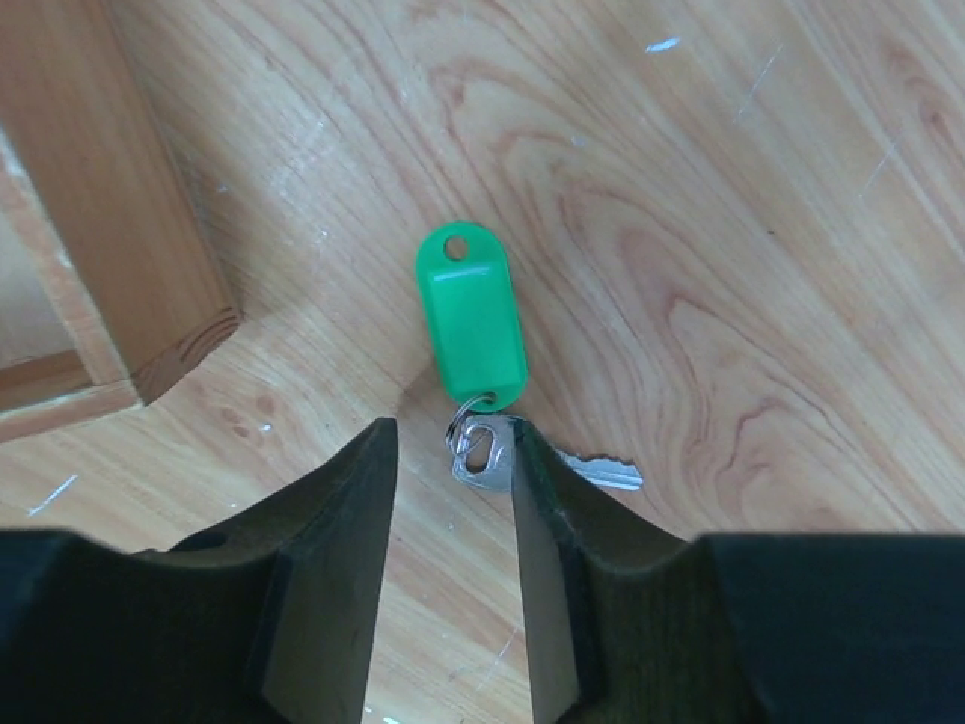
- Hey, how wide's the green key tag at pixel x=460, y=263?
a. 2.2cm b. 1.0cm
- a
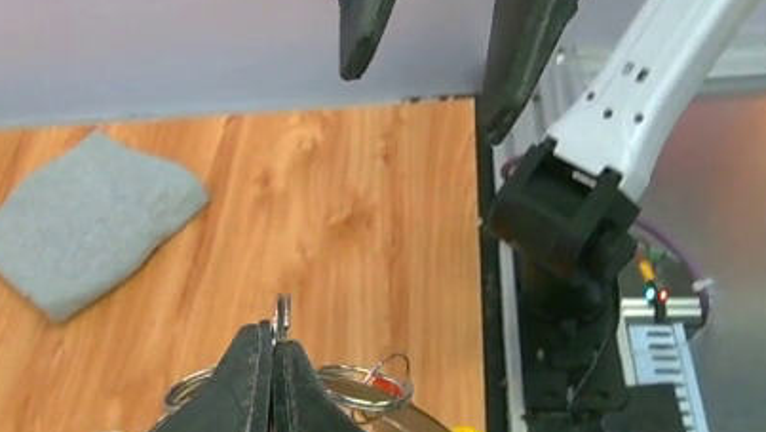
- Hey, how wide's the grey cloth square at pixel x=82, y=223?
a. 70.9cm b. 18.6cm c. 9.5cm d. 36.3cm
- b
